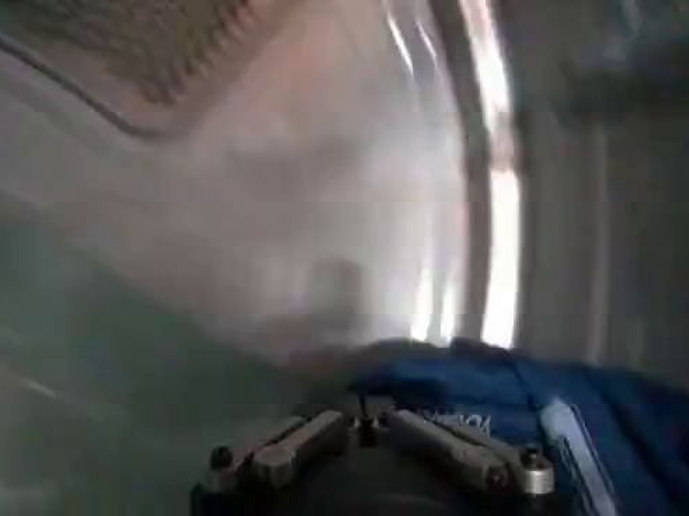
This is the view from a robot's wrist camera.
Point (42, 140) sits 18.2 cm from the camera.
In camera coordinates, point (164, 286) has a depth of 19.8 cm.
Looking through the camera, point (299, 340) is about 21.5 cm away.
